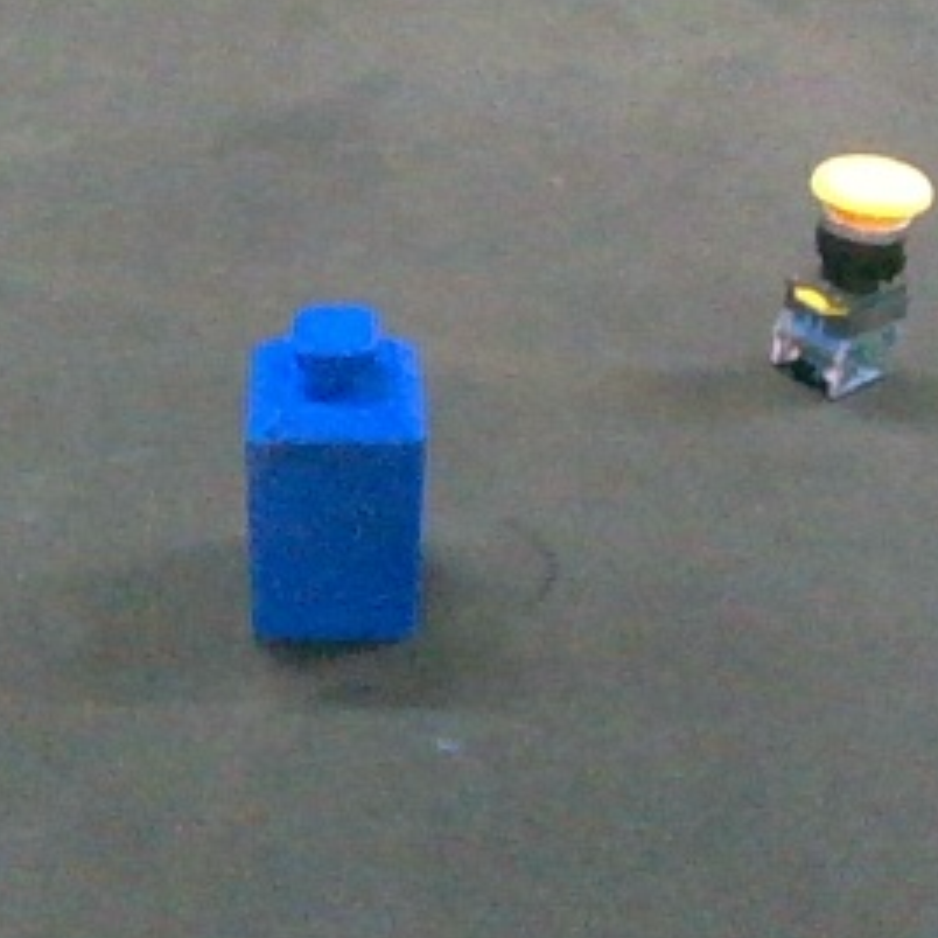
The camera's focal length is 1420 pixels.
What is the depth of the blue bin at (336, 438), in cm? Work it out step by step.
Actual size: about 9.6 cm
Opposite edges: (336, 306), (336, 642)
Apparent size = 642 - 306 = 336 px
Depth = focal length * actual size / apparent size = 1420 * 9.6 / 336 = 40.6 cm
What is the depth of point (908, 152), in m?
0.72
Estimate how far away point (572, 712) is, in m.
0.38
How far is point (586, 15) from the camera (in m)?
0.90
